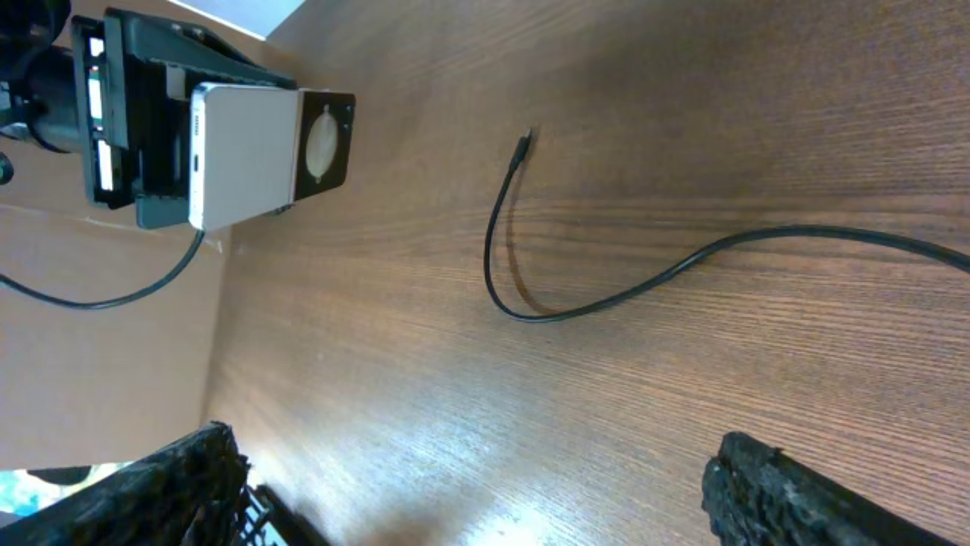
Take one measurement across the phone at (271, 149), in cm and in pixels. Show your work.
Actual size: about 7.0 cm
Endpoints: (270, 212), (273, 89)
Size in pixels = sqrt((273 - 270)^2 + (212 - 89)^2) = 123 px
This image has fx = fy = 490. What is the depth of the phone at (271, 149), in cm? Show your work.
Depth = focal length * actual size / size in pixels = 490 * 7.0 / 123 = 27.9 cm
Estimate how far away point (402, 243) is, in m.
0.485
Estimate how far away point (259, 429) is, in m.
0.690
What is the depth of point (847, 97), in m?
0.222
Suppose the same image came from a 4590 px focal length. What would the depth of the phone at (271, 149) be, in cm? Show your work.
Depth = focal length * actual size / size in pixels = 4590 * 7.0 / 123 = 261.2 cm
